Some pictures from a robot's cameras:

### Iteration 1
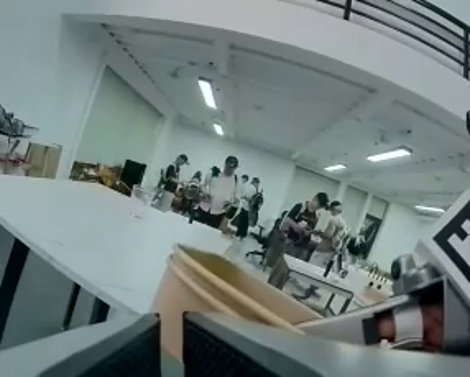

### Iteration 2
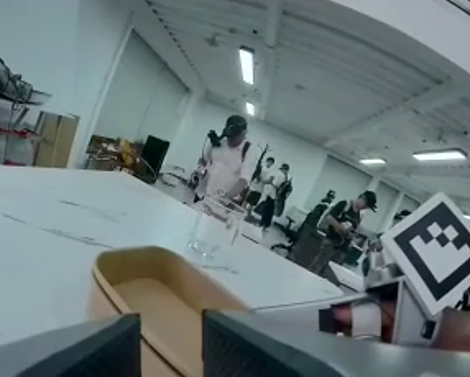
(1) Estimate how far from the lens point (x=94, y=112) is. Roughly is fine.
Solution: 3.0 m.
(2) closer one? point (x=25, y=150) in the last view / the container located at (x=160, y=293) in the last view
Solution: The container located at (x=160, y=293) in the last view.
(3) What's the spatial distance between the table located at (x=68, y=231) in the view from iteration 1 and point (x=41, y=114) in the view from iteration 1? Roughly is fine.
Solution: 3.2 m.
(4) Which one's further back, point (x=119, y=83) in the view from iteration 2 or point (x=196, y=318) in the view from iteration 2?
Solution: Point (x=119, y=83) in the view from iteration 2.
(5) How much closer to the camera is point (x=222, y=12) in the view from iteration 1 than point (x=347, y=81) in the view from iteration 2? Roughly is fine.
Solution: 1.2 m.
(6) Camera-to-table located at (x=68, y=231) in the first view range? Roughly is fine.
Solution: 0.4 m.
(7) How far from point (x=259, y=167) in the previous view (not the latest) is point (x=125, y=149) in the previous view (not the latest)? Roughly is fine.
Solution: 3.0 m.
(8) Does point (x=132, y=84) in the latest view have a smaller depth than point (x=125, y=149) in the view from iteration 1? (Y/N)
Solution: Y.
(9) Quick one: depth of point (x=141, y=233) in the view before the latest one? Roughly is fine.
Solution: 0.7 m.
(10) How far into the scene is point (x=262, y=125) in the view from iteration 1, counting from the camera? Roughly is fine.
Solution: 5.4 m.
